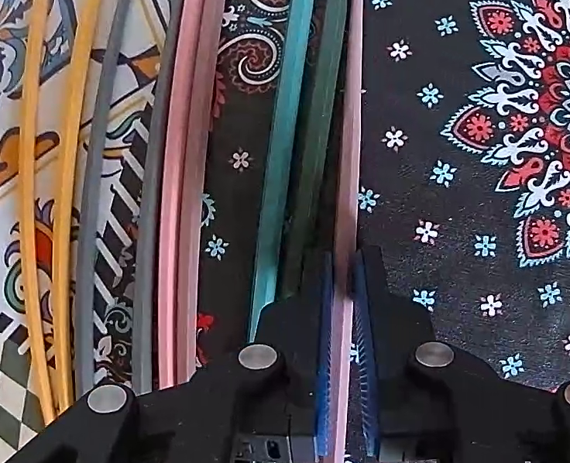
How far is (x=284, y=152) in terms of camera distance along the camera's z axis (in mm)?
127

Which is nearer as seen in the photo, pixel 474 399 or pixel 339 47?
pixel 474 399

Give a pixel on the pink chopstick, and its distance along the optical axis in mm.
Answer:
(349, 114), 125 mm

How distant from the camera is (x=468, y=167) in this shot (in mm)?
118

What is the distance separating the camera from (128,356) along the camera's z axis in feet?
0.446

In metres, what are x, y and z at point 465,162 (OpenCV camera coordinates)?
(0.047, -0.017, 0.119)

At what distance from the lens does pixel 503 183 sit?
0.116m

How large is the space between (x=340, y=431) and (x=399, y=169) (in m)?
0.073

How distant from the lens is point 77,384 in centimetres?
13.8

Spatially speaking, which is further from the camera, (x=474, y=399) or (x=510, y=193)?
(x=510, y=193)

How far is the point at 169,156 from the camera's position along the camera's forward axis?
0.131m

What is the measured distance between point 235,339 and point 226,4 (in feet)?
0.330

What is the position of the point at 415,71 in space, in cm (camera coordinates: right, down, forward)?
(3.6, -4.4, 12.3)

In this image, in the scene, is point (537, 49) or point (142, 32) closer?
point (537, 49)

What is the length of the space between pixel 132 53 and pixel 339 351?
0.111 metres

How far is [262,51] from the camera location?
0.133 m

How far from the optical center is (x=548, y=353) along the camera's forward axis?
11.0 centimetres

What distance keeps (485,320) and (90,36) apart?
152 mm
